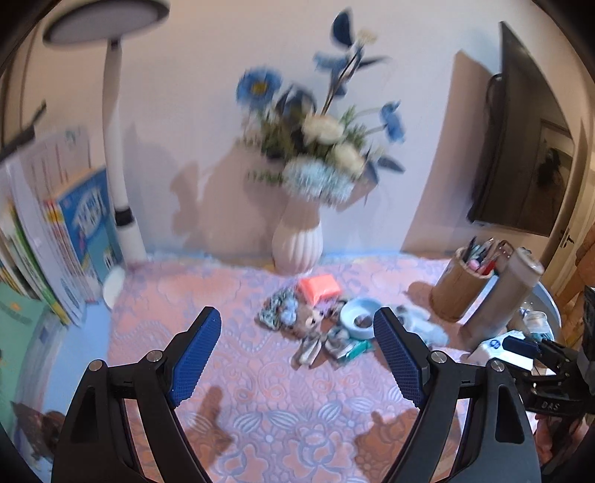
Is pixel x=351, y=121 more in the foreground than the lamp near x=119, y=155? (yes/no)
no

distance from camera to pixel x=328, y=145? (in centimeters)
29.5 cm

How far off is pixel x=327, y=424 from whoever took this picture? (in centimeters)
20.7 cm

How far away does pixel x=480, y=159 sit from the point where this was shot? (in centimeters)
42.1 cm

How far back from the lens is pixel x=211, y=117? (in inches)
11.8 in

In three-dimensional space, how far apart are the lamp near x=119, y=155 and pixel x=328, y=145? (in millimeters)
314 mm

